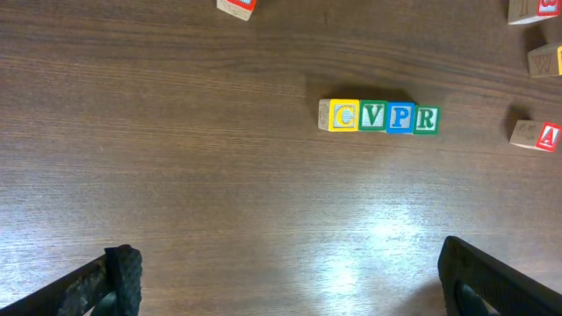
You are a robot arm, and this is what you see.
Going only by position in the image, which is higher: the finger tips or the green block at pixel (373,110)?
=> In the image, the green block at pixel (373,110) appears higher than the finger tips.
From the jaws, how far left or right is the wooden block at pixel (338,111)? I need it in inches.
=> To be in line with the wooden block at pixel (338,111), the fingertips should slide 2.1 in right.
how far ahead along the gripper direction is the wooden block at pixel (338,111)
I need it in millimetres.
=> In the gripper's forward direction, the gap from the tips to the wooden block at pixel (338,111) measures 189 mm.
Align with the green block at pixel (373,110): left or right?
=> Relative to the gripper, the green block at pixel (373,110) is on the right.
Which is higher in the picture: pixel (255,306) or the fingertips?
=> The fingertips are higher in the picture.
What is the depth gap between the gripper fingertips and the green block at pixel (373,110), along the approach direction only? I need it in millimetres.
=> Counting only the direction the gripper points, the green block at pixel (373,110) is ahead of the jaw tips by 196 mm.
